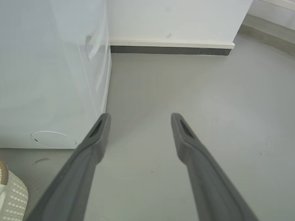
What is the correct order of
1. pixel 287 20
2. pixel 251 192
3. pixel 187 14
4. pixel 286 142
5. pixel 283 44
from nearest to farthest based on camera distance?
pixel 251 192
pixel 286 142
pixel 187 14
pixel 283 44
pixel 287 20

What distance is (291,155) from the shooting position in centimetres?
53.0

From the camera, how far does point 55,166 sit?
17.42 inches

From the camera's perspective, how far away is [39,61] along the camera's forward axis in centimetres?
21.2

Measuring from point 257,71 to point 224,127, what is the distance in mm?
478

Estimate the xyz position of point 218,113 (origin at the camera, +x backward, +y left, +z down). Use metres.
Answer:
(-0.628, -0.284, 0.012)

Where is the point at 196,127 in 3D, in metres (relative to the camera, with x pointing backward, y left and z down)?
(-0.577, -0.181, 0.064)

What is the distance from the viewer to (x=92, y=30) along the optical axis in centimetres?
36.1

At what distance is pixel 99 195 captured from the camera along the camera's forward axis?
1.351ft

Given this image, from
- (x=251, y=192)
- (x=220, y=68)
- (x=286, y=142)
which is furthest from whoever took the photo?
(x=220, y=68)

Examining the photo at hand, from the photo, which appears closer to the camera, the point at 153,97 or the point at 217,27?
the point at 153,97

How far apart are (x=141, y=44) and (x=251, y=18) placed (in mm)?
995

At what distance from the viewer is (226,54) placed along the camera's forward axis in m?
0.899

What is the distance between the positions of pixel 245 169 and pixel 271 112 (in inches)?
12.51

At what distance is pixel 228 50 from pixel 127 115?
27.93 inches

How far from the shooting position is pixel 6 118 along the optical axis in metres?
0.311

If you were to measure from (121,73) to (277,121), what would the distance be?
2.288ft

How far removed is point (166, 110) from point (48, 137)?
42.0 cm

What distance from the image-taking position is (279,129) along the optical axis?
1.956ft

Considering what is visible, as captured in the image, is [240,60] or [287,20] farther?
[287,20]

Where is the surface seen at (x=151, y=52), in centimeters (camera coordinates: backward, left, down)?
(-86.7, -2.4, -33.1)

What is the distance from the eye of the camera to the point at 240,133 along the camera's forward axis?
576 mm
